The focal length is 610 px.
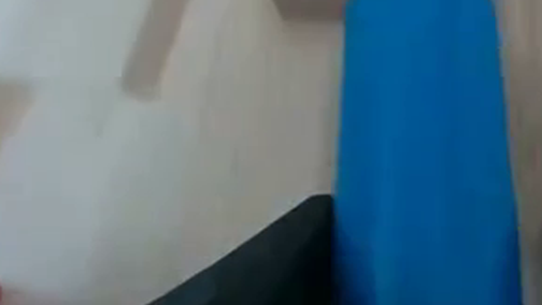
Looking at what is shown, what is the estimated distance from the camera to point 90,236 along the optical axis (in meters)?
0.126

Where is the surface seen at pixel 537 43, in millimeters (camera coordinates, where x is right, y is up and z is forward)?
(55, 23, 119)

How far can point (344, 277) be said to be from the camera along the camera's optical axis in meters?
0.093

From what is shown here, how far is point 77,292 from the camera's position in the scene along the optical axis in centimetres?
12.2

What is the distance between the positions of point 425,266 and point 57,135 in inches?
3.41

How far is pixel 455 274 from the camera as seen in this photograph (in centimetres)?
8.4

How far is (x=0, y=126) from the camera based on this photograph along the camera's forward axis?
0.470ft

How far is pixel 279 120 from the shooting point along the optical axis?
0.127 m

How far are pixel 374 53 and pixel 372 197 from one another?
0.026 metres

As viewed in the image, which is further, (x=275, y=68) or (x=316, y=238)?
(x=275, y=68)

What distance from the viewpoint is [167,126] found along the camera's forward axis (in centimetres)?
13.3

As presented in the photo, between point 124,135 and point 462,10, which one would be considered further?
point 124,135

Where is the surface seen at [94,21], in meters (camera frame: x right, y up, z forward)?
(-0.039, 0.030, 0.150)

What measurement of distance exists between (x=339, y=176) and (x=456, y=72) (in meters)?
0.026

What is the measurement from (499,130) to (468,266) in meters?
0.025

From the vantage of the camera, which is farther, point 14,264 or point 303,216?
point 14,264

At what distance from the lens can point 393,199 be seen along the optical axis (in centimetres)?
9.1

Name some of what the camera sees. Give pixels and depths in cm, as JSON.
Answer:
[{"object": "blue block", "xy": [428, 133], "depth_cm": 9.3}]
